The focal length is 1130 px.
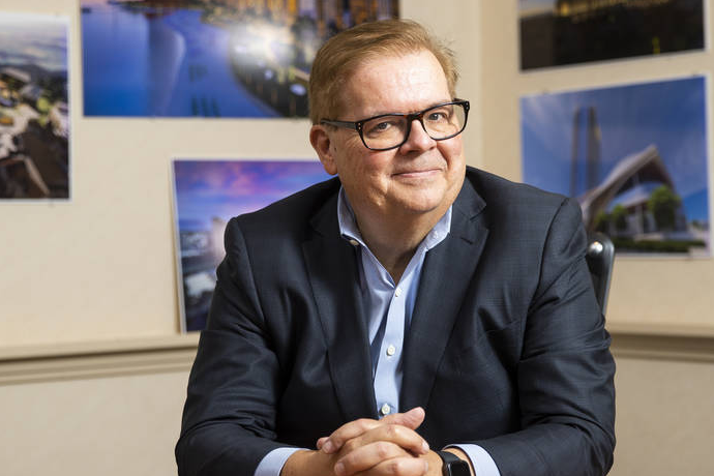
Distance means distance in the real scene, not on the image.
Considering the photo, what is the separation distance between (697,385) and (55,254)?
2.08 meters

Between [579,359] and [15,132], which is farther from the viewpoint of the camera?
[15,132]

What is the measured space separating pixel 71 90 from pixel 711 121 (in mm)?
2034

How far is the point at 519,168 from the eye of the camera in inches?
163

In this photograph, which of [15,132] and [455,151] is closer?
[455,151]

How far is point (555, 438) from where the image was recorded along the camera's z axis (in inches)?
69.5

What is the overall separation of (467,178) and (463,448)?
0.68 metres

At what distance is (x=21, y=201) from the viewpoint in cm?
346

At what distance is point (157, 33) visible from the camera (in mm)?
3690

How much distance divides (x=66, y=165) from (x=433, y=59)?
186cm

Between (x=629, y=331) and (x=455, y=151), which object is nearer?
(x=455, y=151)

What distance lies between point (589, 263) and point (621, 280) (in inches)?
62.6

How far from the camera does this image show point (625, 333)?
3.80 m

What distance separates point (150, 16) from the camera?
3682mm

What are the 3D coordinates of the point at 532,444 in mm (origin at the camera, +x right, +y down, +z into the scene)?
(266, 313, 1726)

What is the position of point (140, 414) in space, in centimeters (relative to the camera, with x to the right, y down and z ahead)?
(-69, 56, 366)

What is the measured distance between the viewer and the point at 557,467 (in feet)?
5.69

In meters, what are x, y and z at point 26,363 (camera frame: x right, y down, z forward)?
(-1.00, 0.38, 3.45)

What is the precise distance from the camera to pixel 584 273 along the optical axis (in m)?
2.04

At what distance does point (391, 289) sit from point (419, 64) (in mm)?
402

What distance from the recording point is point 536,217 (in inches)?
79.6
